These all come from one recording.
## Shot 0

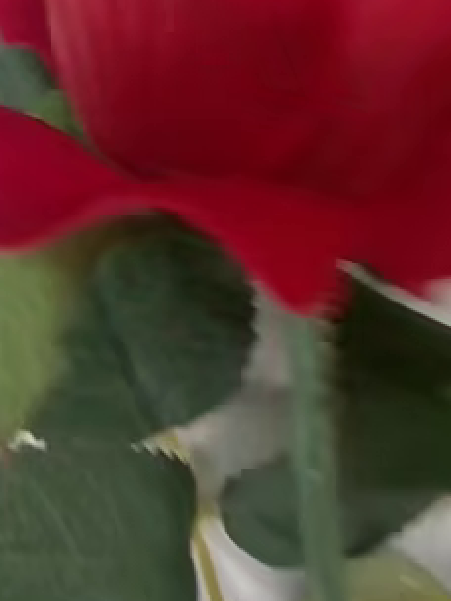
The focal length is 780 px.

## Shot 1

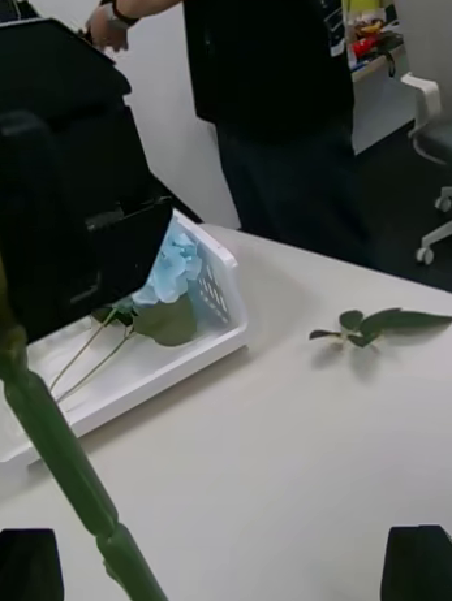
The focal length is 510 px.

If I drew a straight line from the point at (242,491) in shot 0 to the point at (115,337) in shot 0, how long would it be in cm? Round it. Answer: 4 cm
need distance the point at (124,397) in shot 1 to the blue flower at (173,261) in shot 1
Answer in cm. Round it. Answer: 18 cm
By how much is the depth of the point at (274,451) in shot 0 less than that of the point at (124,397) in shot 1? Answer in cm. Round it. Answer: 46 cm
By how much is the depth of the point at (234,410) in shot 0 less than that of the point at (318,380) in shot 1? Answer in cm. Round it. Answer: 43 cm
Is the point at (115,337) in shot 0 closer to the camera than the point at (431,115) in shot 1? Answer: yep
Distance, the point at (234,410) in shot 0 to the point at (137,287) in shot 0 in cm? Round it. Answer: 3 cm
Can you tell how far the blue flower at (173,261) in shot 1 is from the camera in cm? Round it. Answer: 64 cm
